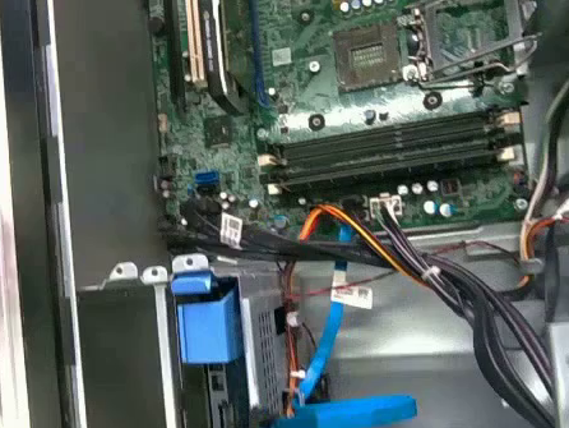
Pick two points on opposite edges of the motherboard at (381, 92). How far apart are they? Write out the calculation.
Actual size ≈ 24.8 cm
Endpoints: (156, 92), (526, 92)
Size in the image = 526 − 156 = 370 px
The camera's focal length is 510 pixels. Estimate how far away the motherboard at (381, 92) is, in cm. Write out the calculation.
Distance = focal length × actual size ÷ size in the image = 510 × 24.8 ÷ 370 = 34.2 cm
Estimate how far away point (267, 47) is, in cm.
35.4
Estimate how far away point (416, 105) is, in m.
0.328
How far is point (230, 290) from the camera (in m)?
0.224
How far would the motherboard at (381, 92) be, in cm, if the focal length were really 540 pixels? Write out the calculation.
Distance = focal length × actual size ÷ size in the image = 540 × 24.8 ÷ 370 = 36.2 cm
